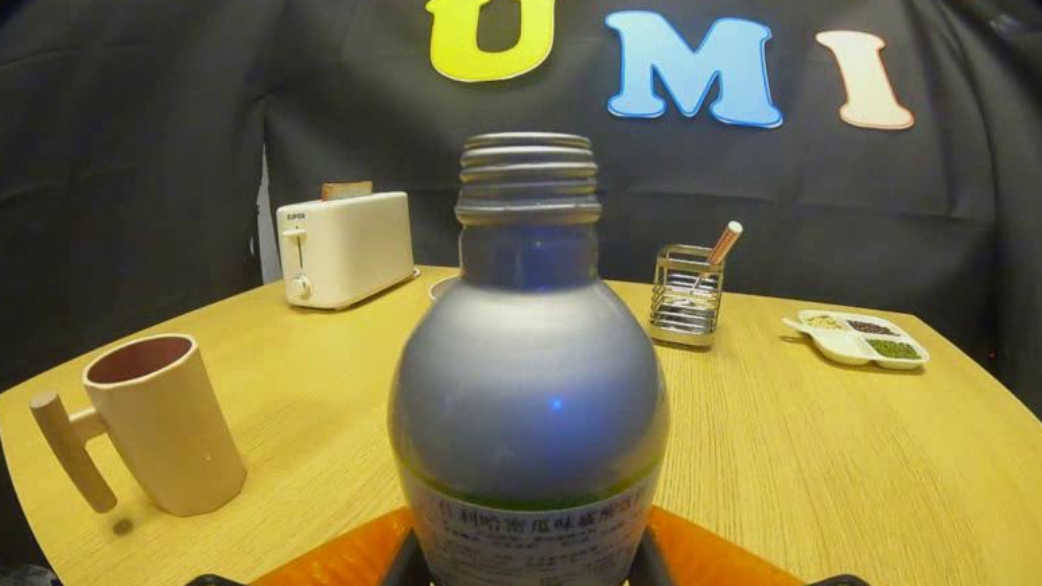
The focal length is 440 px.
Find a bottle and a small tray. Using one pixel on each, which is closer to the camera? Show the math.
Bottle: at (531, 385), depth ≈ 7.5 cm
Small tray: at (848, 334), depth ≈ 41.2 cm
Depths: 7.5 < 41.2
Answer: bottle
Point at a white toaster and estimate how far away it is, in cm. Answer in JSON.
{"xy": [345, 247], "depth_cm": 56.0}
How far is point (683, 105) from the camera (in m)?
0.638
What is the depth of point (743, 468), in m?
0.251
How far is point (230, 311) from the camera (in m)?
0.603
